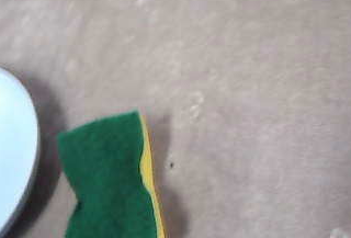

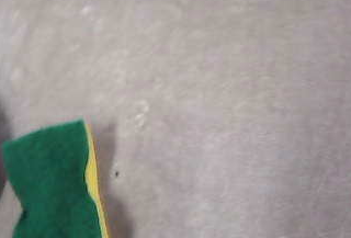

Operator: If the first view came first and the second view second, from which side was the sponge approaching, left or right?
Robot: right
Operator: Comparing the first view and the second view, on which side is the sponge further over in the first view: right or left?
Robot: right
